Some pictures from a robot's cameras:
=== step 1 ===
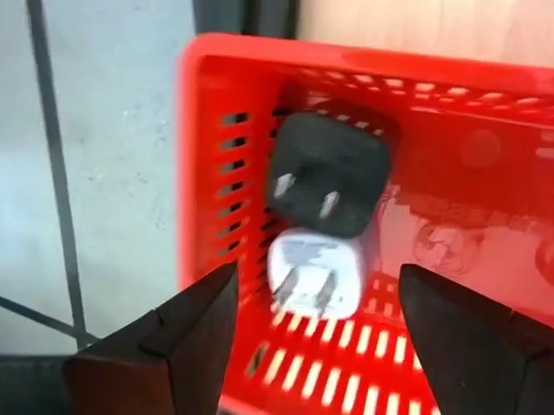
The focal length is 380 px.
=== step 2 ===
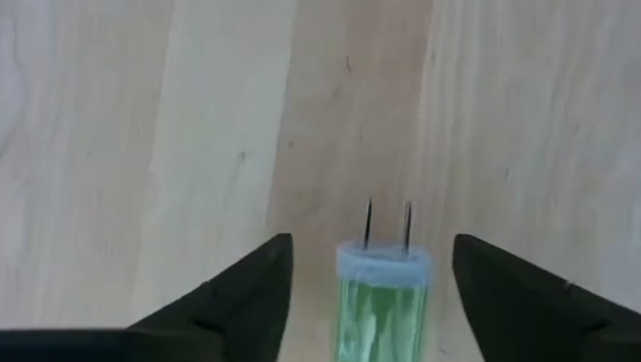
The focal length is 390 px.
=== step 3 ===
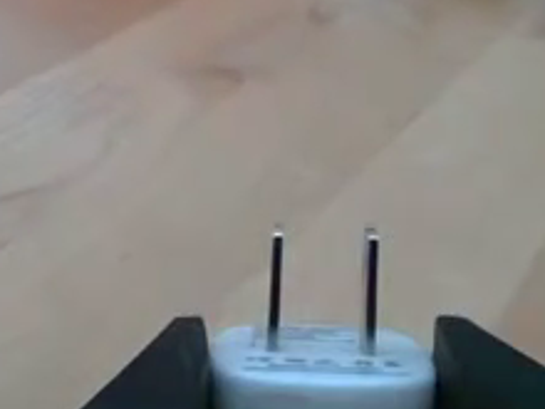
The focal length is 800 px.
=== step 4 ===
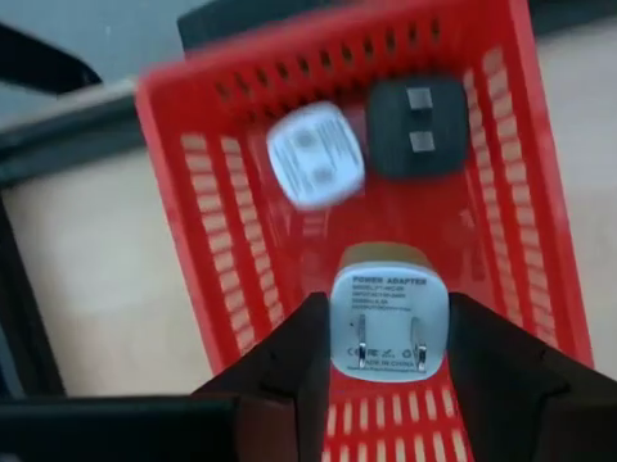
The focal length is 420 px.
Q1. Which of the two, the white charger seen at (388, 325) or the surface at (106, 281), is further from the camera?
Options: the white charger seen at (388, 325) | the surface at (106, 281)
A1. the surface at (106, 281)

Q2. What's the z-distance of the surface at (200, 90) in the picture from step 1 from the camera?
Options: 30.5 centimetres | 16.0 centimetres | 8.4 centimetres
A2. 8.4 centimetres

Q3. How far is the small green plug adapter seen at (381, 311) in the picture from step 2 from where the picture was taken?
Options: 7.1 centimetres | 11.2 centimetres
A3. 11.2 centimetres

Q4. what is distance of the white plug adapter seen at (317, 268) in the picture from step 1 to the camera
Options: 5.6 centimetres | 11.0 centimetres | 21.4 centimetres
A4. 11.0 centimetres

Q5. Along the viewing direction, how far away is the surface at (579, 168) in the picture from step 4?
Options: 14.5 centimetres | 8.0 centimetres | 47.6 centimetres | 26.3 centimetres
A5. 14.5 centimetres

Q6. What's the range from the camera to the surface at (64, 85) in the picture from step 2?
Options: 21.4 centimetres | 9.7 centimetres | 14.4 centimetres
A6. 14.4 centimetres

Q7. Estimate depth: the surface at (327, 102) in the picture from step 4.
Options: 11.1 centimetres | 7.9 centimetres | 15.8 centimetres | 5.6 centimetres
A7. 15.8 centimetres

